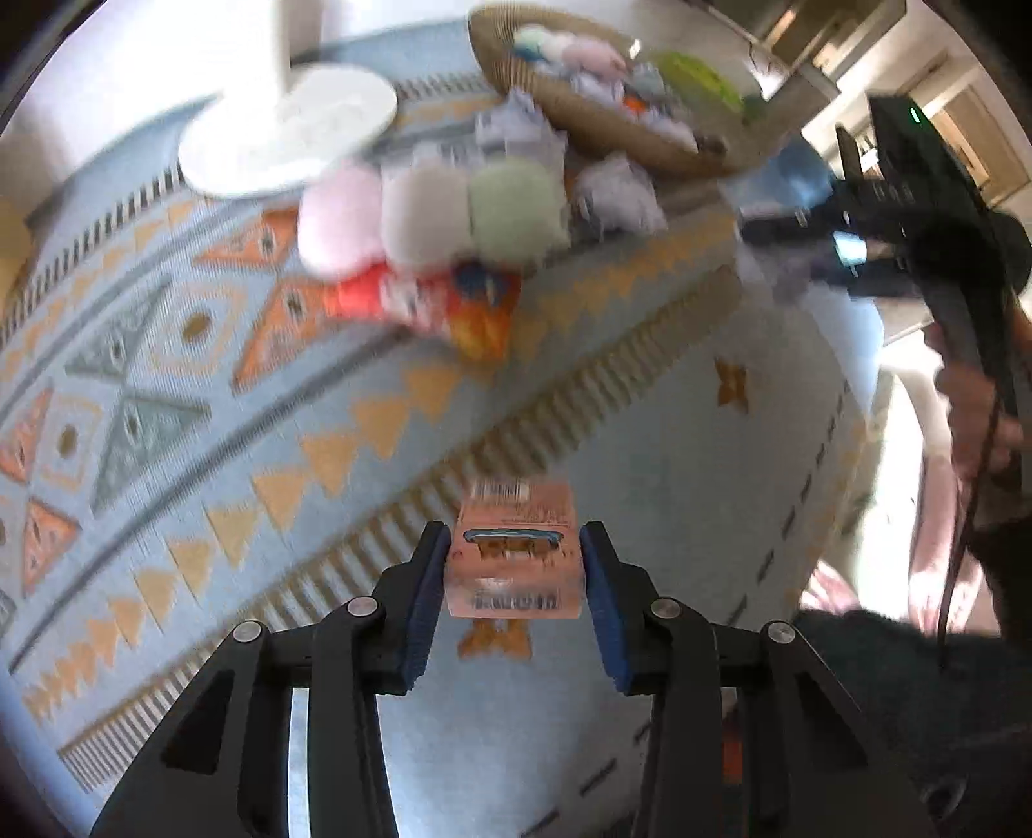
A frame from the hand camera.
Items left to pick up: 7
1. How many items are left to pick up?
7 items
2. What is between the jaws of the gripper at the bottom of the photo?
A small pink box
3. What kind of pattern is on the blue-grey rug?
It has a geometric pattern of triangles, diamonds and stripes, mostly in orange, brown and green.
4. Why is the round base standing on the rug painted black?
The round base is actually white, not black.
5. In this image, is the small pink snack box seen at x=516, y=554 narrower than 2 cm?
Nope.
